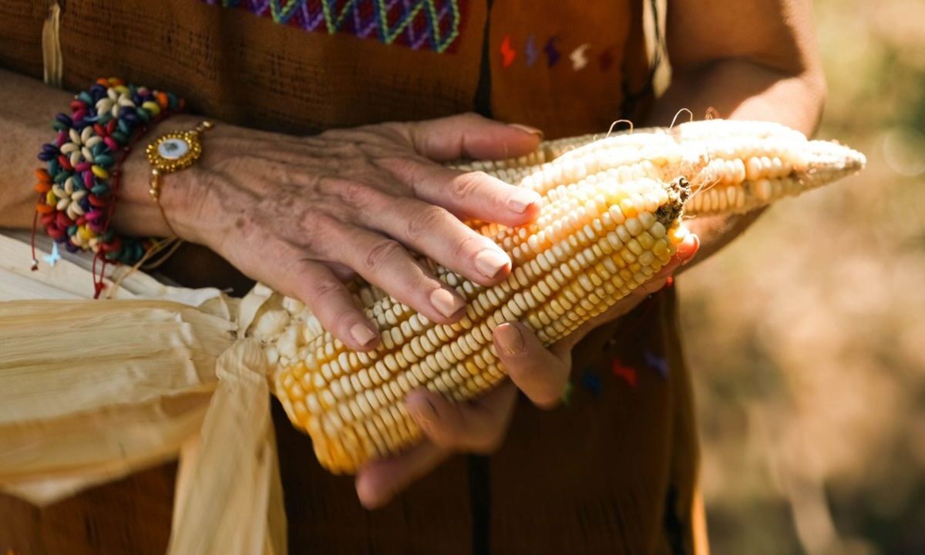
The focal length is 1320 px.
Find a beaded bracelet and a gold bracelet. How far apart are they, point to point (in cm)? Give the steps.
Beaded bracelet: at (95, 166), depth: about 56.0 cm
Gold bracelet: at (173, 158), depth: about 56.7 cm
Gap in the image plane: about 3.1 cm
Depth gap = 56.7 - 56.0 = 0.7 cm
Distance = sqrt(gap in the image plane^2 + depth gap^2) = sqrt(3.1^2 + 0.7^2) = 3.2 cm
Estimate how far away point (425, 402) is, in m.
0.53
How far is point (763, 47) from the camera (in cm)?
62.1
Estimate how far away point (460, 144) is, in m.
0.57
